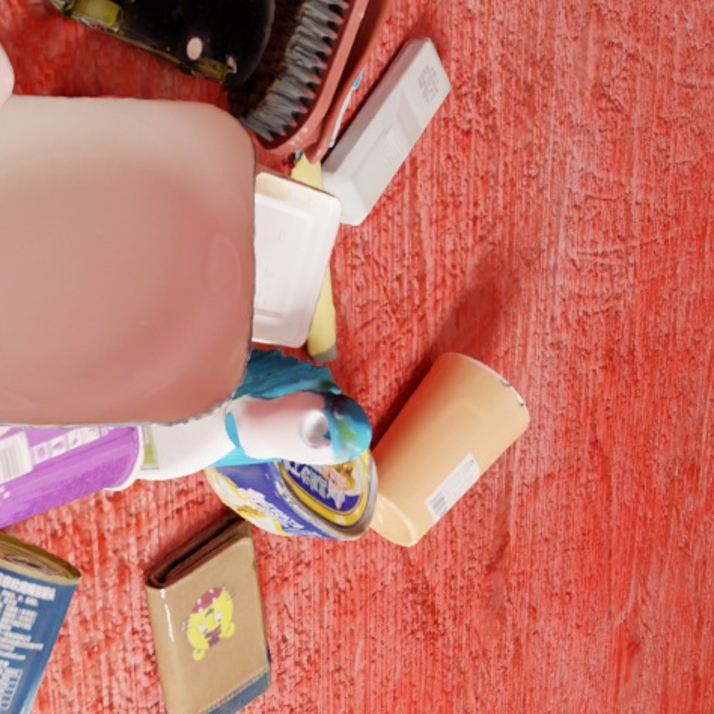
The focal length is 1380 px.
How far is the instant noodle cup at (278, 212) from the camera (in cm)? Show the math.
Edge pixels: (167, 101), (326, 352)
Physical size parallel to the image plane ≈ 14.5 cm
Apparent size = √((326 - 167)² + (352 - 101)²) = 297 px
Depth = focal length · physical size / apparent size = 1380 · 14.5 / 297 = 67.4 cm
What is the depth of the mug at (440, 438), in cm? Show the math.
Edge pixels: (509, 383), (371, 527)
Physical size parallel to the image plane ≈ 13.8 cm
Apparent size = √((509 - 371)² + (527 - 383)²) = 199 px
Depth = focal length · physical size / apparent size = 1380 · 13.8 / 199 = 95.7 cm
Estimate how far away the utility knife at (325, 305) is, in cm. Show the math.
Edge pixels: (305, 154), (324, 363)
Physical size parallel to the image plane ≈ 12.9 cm
Apparent size = √((324 - 305)² + (363 - 154)²) = 210 px
Depth = focal length · physical size / apparent size = 1380 · 12.9 / 210 = 84.8 cm
